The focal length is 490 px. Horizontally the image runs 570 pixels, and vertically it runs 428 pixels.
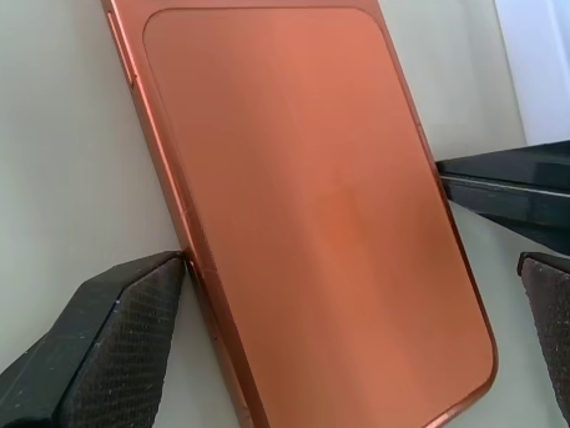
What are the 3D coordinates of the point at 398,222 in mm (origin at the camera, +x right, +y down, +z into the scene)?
(27, 2, 117)

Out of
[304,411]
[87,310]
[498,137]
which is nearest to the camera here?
[87,310]

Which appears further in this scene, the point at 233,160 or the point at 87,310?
the point at 233,160

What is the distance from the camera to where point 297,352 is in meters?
0.10

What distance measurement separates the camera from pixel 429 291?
118mm

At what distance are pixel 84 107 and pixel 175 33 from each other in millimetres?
23

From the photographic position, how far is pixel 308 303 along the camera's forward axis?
0.10 m

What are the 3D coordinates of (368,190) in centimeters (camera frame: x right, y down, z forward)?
(2.0, -0.5, 11.5)

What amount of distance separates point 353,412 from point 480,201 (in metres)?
0.06

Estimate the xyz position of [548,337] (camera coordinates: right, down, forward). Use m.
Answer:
(0.048, 0.023, 0.088)

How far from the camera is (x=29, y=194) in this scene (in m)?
0.09

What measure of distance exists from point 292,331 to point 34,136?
61 millimetres

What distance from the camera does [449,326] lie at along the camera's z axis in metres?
0.12

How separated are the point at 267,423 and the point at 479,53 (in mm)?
143

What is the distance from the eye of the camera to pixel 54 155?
0.313 ft

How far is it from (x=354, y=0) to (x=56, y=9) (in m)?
0.07

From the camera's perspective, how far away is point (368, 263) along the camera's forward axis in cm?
11.0

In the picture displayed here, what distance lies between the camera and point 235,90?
101 mm

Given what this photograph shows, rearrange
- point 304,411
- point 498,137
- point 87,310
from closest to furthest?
1. point 87,310
2. point 304,411
3. point 498,137

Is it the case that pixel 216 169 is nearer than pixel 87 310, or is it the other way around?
pixel 87 310

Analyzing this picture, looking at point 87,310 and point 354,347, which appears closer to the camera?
point 87,310

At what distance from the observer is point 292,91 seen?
0.11 meters
